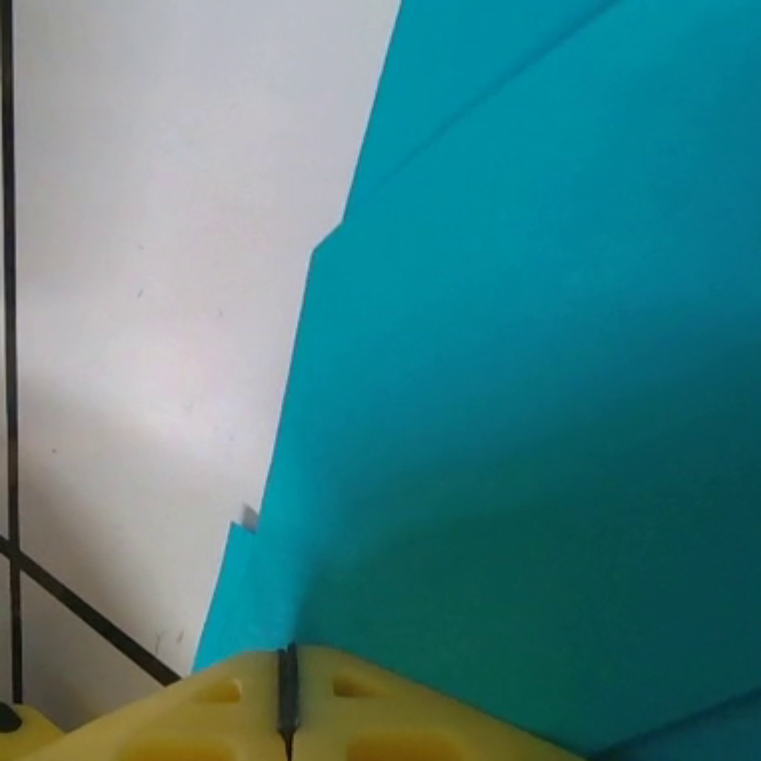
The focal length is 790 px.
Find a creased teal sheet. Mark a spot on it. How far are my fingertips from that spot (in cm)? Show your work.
Where the fingertips would meet: at (290, 695), depth ≈ 9.3 cm
Creased teal sheet: at (590, 476), depth ≈ 6.4 cm
Forward = object depth - fingertip depth = 6.4 - 9.3 = -2.9 cm
Right of the fingertips ≈ 2.4 cm
Down from the fingertips ≈ -2.8 cm
Straight-line distance = sqrt(forward^2 + right^2 + down^2) = sqrt((-2.9)^2 + 2.4^2 + (-2.8)^2) = 4.7 cm
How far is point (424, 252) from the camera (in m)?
0.072
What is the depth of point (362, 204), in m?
0.077
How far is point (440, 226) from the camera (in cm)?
7.1
